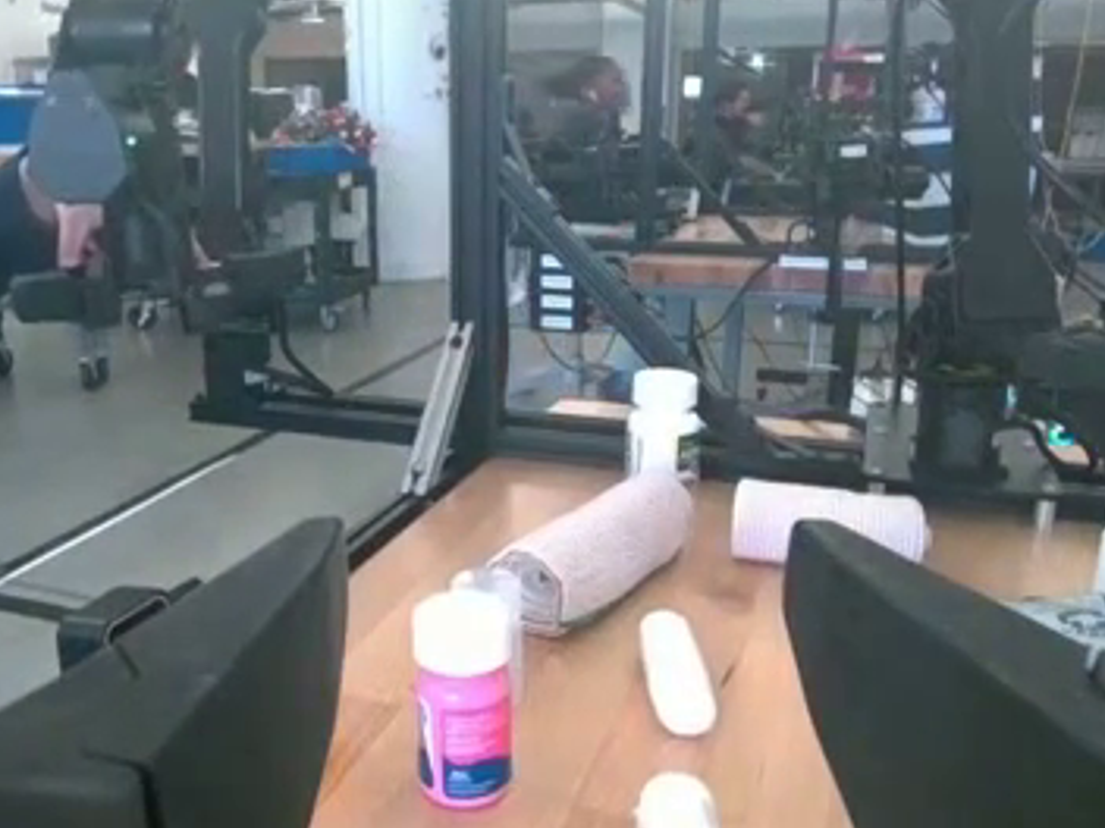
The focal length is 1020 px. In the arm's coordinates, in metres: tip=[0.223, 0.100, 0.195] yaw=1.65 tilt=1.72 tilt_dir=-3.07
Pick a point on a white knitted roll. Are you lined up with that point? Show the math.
White knitted roll: at (579, 562)
Going straight down, the gripper lands: below the image
Gap right in the image ≈ 0.046 m
Gap up in the image ≈ 0.389 m
Image right, in the arm's axes = (cos(yaw), sin(yaw)) = (cos(1.65), sin(1.65)) = (-0.079, 0.997)
Image up, in the arm's axes = (-sin(yaw), cos(yaw)) = (-0.997, -0.079)
Move = gap right × image right + gap up × image up = 0.046 × (-0.079, 0.997) + 0.389 × (-0.997, -0.079) = (-0.391, 0.015) m
Target = tip + move = (0.223, 0.100) + (-0.391, 0.015) = (-0.168, 0.115) m
Length of the move = √((-0.391)² + 0.015²) = 0.391 m
Lined up (within 0.02 m)? 0.391 ≥ 0.02, so no
